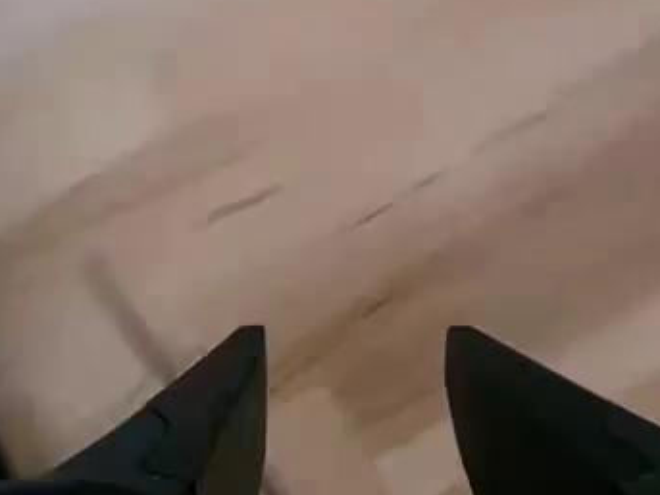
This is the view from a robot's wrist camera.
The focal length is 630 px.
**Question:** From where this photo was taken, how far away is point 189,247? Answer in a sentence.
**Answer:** It's about 182 mm away.

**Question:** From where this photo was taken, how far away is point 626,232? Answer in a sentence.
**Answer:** It's about 175 mm away.

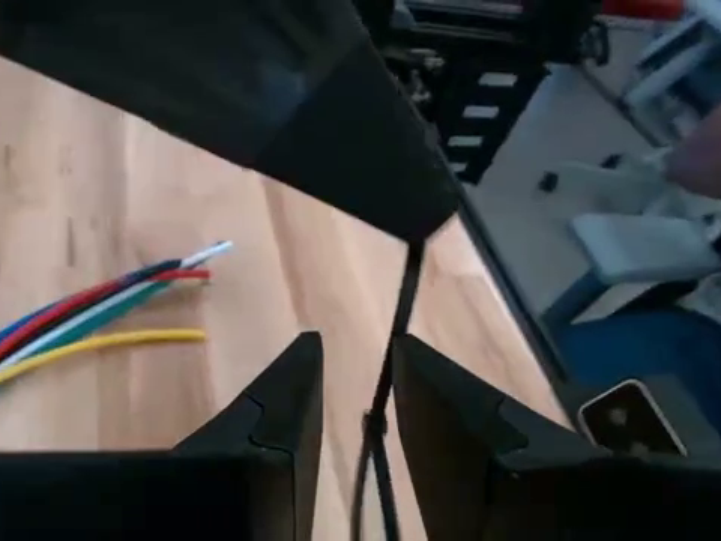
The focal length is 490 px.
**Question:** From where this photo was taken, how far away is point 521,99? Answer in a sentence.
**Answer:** It's about 590 mm away.

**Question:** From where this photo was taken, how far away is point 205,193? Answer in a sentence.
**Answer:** It's about 305 mm away.

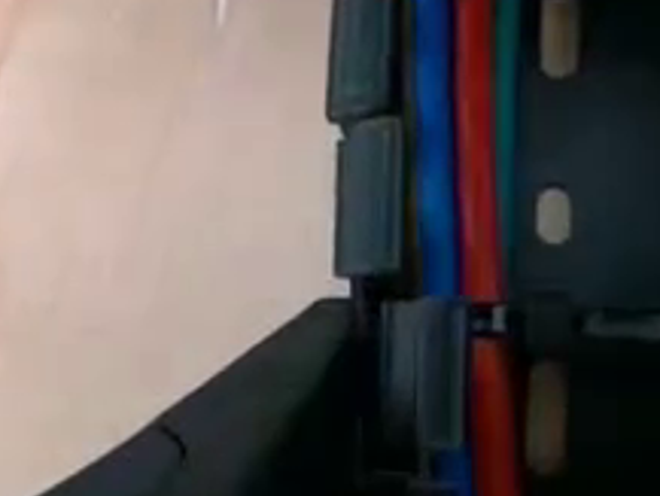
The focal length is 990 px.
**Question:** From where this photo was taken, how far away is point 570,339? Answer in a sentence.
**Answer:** It's about 98 mm away.

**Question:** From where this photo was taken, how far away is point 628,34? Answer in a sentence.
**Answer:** It's about 106 mm away.

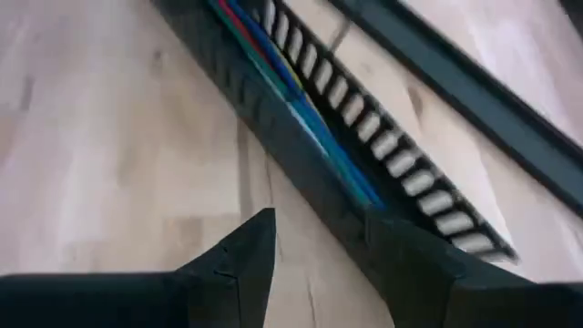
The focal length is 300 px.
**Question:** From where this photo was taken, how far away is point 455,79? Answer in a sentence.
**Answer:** It's about 244 mm away.

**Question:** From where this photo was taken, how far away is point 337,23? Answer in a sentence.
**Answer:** It's about 249 mm away.

